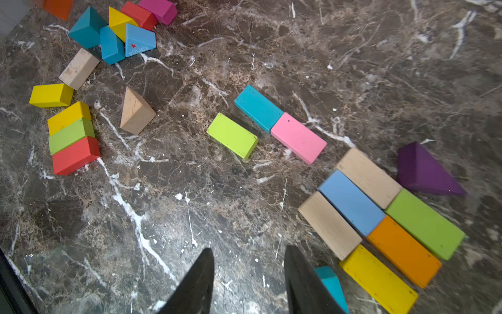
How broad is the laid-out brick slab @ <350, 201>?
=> Just about 31 millimeters.
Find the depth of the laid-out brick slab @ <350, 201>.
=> About 183 millimeters from the camera.
